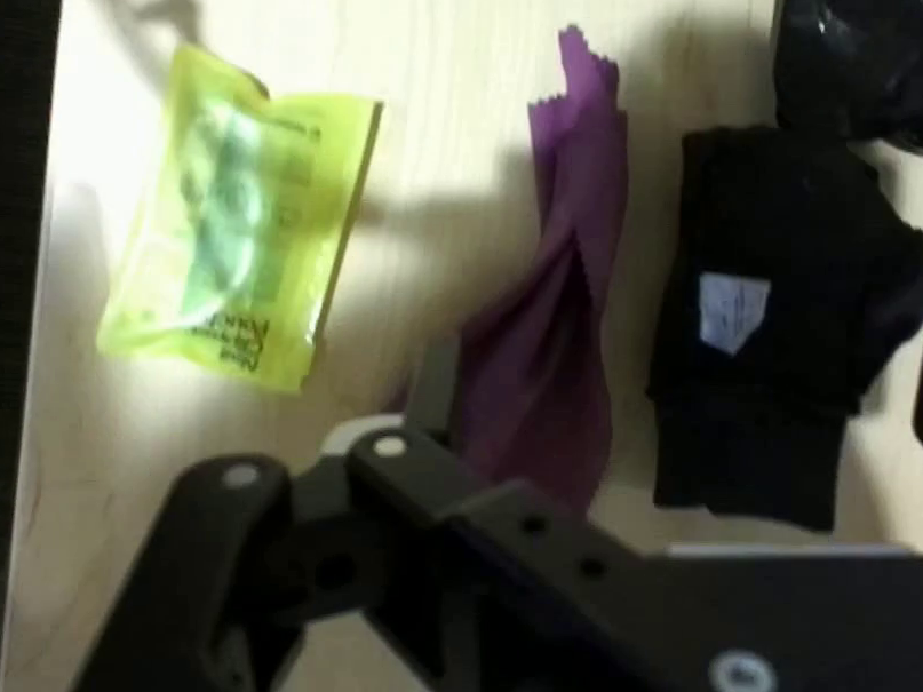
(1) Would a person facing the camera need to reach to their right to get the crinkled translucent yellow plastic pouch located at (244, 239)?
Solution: yes
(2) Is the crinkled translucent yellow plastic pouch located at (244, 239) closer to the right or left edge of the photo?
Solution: left
